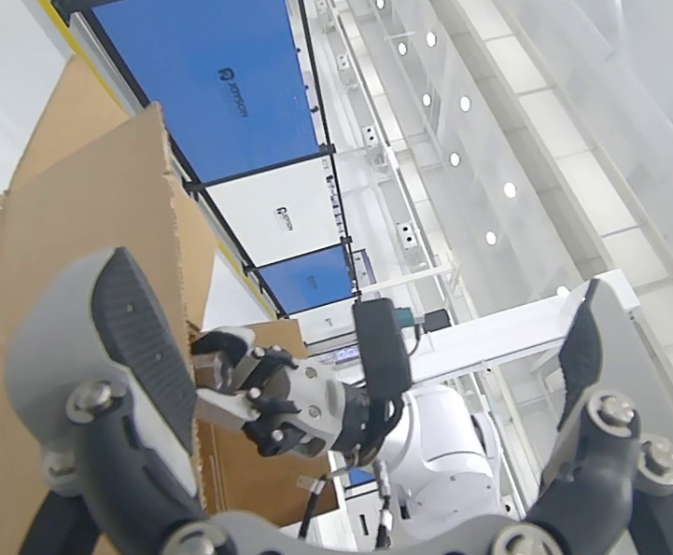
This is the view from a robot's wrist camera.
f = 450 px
**Question:** Roughly how far is the spot at (x=145, y=2) from the spot at (x=638, y=197) in the actual scene?
A: 5.14 meters
B: 8.76 meters
**Answer:** A

**Question:** Could you figure out which of the spot at (x=421, y=155) and the spot at (x=197, y=238) is farther away?
A: the spot at (x=197, y=238)
B: the spot at (x=421, y=155)
**Answer:** B

**Question:** What distance separates the spot at (x=458, y=176) from the spot at (x=165, y=249)?
A: 31.58 meters
B: 7.56 meters
C: 15.46 meters
D: 3.70 meters
**Answer:** B

**Question:** Can you tell how far the spot at (x=469, y=268) is from the camera?
A: 7.25 meters
B: 3.47 meters
C: 5.01 meters
D: 10.48 meters
**Answer:** A

**Question:** Compared with the spot at (x=458, y=176), is the spot at (x=145, y=2) farther from the camera?
A: Yes
B: No
**Answer:** B

**Question:** How far from the camera would you say the spot at (x=165, y=249) is?
A: 0.13 meters
B: 0.20 meters
C: 0.33 meters
D: 0.08 meters
**Answer:** B

**Question:** Camera-to-spot at (x=638, y=197) range?
A: 8.37 meters
B: 14.63 meters
C: 4.79 meters
**Answer:** C

